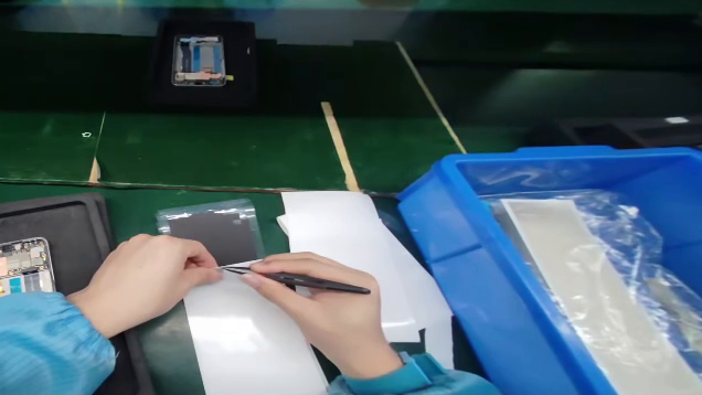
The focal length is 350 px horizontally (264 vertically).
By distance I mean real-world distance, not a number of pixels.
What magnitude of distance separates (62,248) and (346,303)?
24.6cm

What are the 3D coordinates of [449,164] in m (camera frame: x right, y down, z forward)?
(0.077, -0.037, 0.399)

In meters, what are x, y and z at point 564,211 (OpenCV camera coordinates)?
(0.201, 0.024, 0.530)

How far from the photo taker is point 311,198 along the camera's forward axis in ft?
1.387

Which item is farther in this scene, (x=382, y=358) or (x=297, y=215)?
(x=297, y=215)

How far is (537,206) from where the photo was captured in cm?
51.6

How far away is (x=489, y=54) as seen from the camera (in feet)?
3.251

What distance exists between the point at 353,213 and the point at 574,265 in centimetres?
20.5

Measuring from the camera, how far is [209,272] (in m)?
0.284

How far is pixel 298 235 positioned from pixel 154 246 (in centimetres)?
18.4

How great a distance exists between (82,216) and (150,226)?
0.074 m

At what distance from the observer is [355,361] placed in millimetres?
282

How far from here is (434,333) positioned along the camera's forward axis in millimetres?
388

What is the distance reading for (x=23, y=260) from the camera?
0.715 ft

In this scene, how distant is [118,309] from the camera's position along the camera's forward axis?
0.193 m

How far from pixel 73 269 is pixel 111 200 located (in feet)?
0.398

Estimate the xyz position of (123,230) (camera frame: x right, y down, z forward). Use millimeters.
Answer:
(-214, 43, 306)

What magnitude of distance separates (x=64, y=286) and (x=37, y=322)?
0.105 metres

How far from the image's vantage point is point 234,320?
0.306 meters
